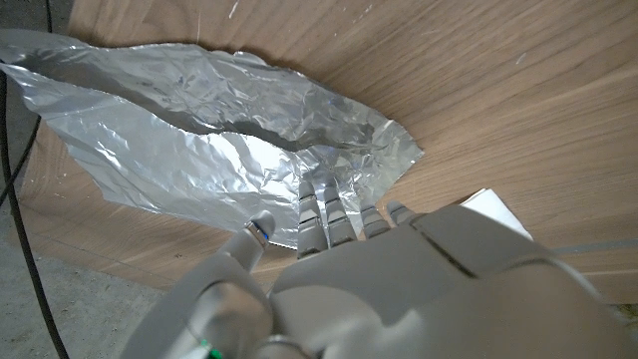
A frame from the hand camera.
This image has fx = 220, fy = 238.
[INFO] proximity winner point x=505, y=128 vs point x=446, y=177: point x=505, y=128
[INFO] line length point x=446, y=177 to point x=112, y=292: 40.9 inches
[INFO] point x=79, y=50 distance from viewpoint: 5.6 inches
